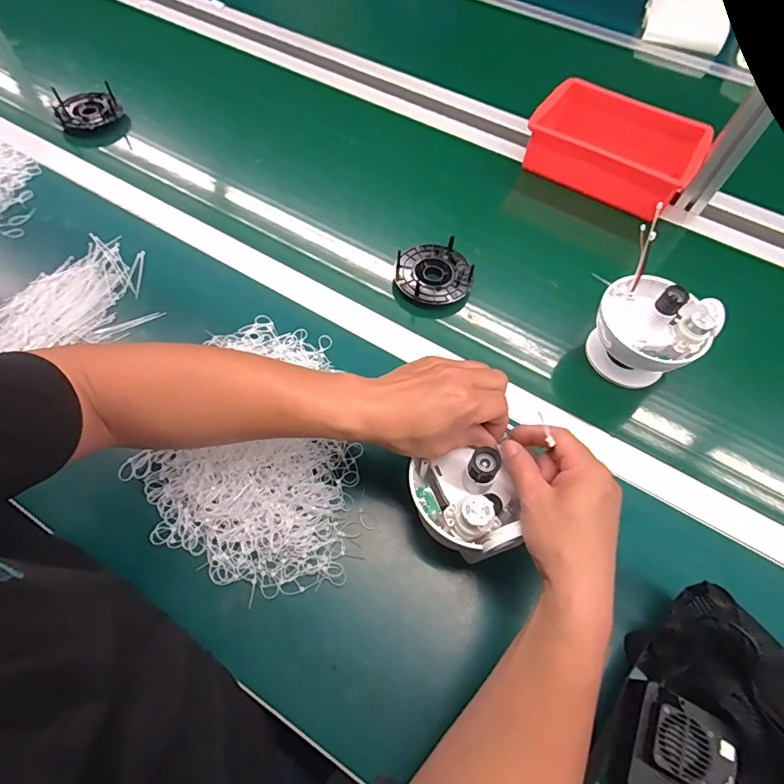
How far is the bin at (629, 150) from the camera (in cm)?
71.0
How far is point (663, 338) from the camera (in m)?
0.46
